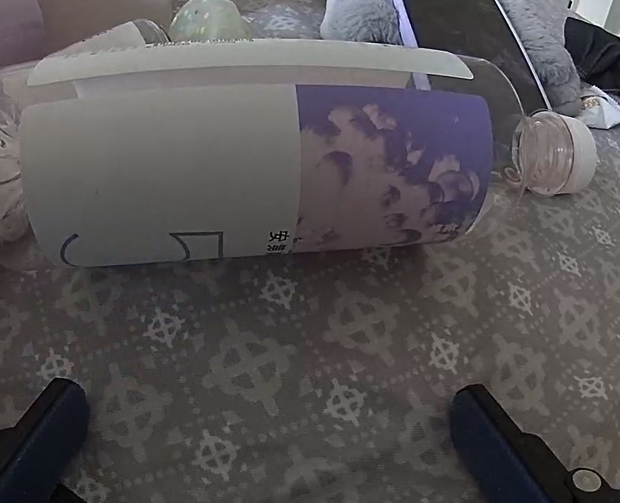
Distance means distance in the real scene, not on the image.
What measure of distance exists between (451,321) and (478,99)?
69mm

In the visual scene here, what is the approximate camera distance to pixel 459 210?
11.4cm

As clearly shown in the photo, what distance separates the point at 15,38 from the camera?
15.3cm

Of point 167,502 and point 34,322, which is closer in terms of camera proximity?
point 167,502

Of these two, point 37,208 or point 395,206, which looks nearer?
point 37,208

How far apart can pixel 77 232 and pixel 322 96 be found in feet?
0.222

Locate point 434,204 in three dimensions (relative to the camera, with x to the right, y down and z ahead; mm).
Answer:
(33, -12, 111)

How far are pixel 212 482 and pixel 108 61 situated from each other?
10.9 centimetres

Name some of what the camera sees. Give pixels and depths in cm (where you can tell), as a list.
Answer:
- clear bottle [236,164]
- grey patterned bedspread [405,347]: 12.7 cm

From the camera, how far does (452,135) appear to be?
105 mm

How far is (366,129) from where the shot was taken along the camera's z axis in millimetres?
100

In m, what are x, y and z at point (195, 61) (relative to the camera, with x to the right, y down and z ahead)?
(-0.027, -0.046, 0.095)

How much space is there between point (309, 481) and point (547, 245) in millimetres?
135

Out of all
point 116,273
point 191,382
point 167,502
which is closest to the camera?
point 167,502

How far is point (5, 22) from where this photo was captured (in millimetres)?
144

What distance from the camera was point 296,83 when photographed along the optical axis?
97 mm

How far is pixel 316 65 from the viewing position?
10.0 centimetres

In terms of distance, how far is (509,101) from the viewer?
0.113m
